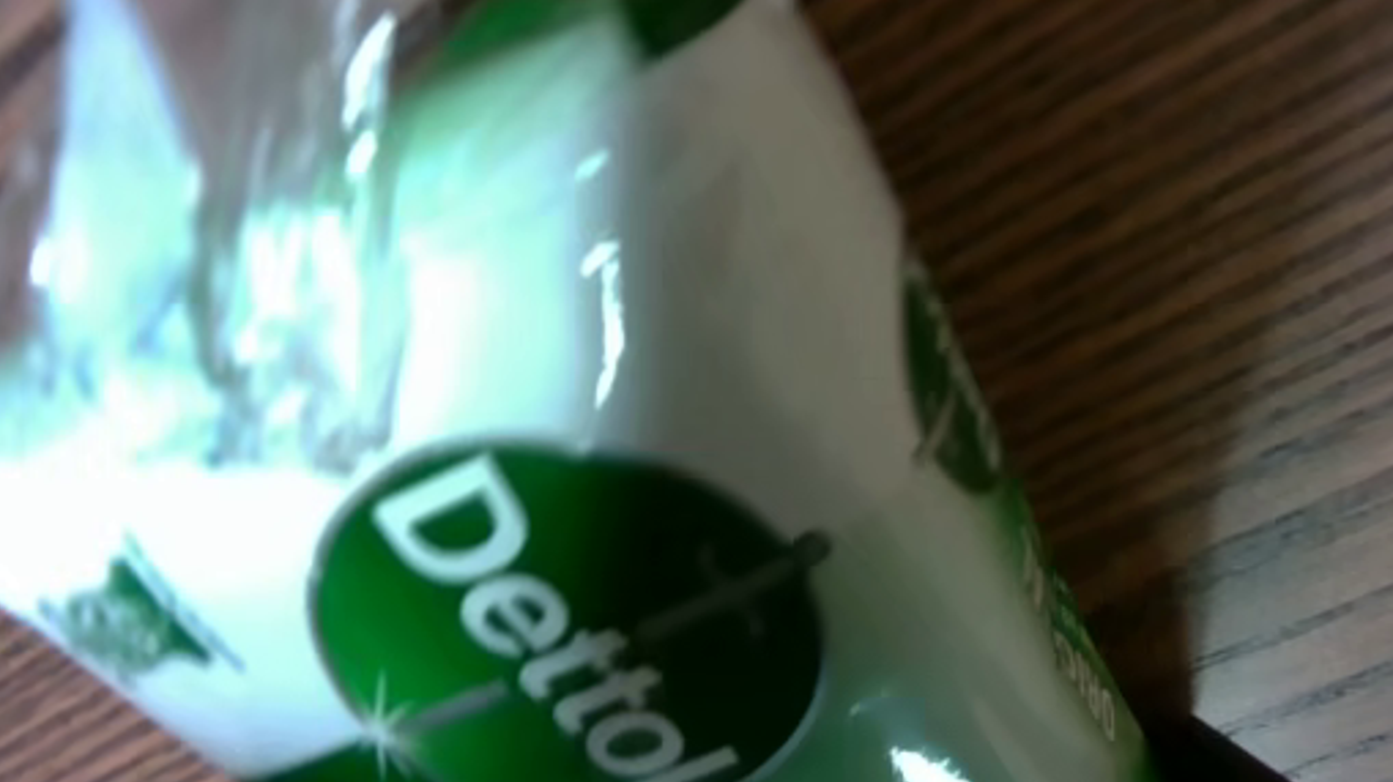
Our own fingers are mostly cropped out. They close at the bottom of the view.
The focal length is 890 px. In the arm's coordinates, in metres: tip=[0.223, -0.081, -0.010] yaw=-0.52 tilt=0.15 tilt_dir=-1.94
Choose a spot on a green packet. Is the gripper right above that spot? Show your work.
Green packet: pixel (628, 649)
Spot straight below the gripper: (827, 750)
Error right in the image ≈ -0.012 m
Error up in the image ≈ 0.043 m
Image right, in the arm's axes = (cos(yaw), sin(yaw)) = (cos(-0.52), sin(-0.52)) = (0.868, -0.497)
Image up, in the arm's axes = (-sin(yaw), cos(yaw)) = (0.497, 0.868)
Move = error right × image right + error up × image up = -0.012 × (0.868, -0.497) + 0.043 × (0.497, 0.868) = (0.011, 0.043) m
Target = tip + move = (0.223, -0.081) + (0.011, 0.043) = (0.234, -0.038) m
Distance to move = √(0.011² + 0.043²) = 0.044 m
Lined up (within 0.02 m)? 0.044 ≥ 0.02, so no
